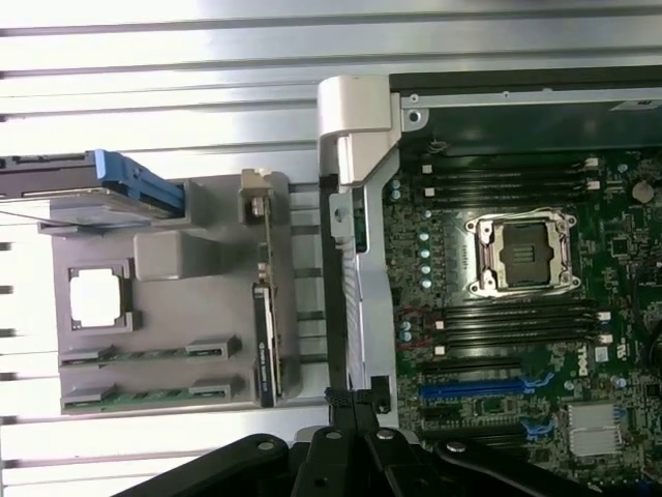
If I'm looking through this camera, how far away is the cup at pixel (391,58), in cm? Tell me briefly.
I don't see any cup in this image.
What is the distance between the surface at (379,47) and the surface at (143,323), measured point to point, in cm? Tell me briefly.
Straight-line distance, the surface at (379,47) to the surface at (143,323): 34 centimetres.
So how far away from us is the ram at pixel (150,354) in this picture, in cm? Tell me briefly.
In this image, the depth of the ram at pixel (150,354) is roughly 36 centimetres.
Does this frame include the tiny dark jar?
Nope
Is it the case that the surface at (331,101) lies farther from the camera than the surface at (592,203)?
Nope
